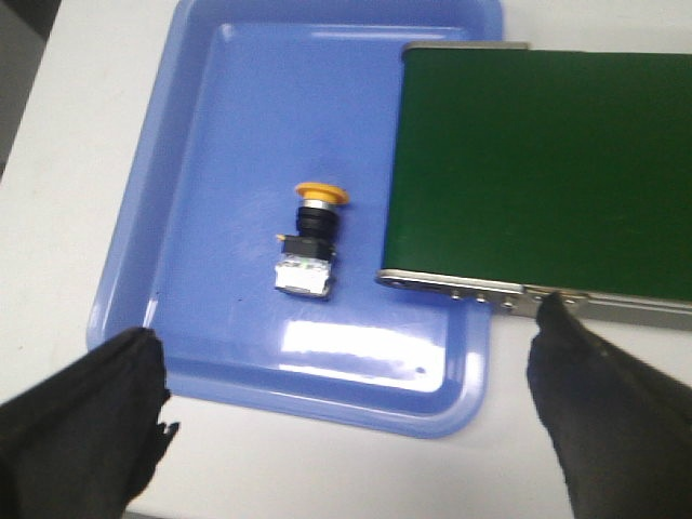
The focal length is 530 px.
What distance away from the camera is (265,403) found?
0.328 m

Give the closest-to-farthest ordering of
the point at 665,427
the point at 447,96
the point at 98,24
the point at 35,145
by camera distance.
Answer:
the point at 665,427 → the point at 447,96 → the point at 35,145 → the point at 98,24

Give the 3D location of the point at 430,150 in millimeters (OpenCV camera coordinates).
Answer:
(51, -51, 322)

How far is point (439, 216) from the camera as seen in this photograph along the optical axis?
12.12 inches

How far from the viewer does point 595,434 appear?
8.3 centimetres

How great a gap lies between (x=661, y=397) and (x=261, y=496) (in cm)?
31.8

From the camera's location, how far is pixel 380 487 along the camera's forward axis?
32.9 cm

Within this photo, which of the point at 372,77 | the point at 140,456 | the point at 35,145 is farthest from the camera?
the point at 35,145

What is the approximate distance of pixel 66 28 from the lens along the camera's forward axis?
0.495 meters

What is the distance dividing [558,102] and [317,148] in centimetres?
17.5

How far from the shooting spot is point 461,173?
1.031 ft

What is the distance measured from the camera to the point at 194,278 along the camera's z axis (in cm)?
39.0

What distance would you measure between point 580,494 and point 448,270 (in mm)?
211

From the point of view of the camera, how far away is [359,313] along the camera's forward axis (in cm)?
36.3

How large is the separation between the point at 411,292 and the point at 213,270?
0.477 ft

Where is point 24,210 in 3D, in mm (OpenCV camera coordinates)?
(-264, -21, 438)

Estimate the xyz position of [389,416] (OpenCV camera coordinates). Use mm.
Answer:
(25, 107, 314)

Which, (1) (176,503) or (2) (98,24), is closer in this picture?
(1) (176,503)

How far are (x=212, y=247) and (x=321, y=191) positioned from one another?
9.8 cm

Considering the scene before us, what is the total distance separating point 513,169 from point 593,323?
0.381ft

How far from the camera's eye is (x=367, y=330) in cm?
35.9

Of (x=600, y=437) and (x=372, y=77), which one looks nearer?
(x=600, y=437)

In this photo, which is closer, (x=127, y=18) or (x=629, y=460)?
(x=629, y=460)
